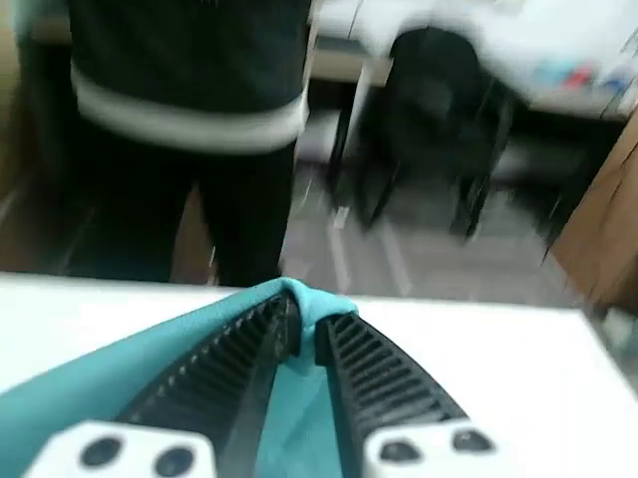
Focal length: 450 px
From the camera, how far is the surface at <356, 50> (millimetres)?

Around 1495 millimetres.

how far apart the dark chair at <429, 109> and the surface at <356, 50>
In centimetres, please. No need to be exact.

Roughly 38 centimetres in a straight line.

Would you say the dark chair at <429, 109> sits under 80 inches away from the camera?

Yes

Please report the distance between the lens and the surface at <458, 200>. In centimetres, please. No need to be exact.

It's roughly 205 centimetres from the lens.

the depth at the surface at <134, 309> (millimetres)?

Somewhere near 504 millimetres.

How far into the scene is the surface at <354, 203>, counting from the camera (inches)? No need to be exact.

Its depth is about 76 inches.

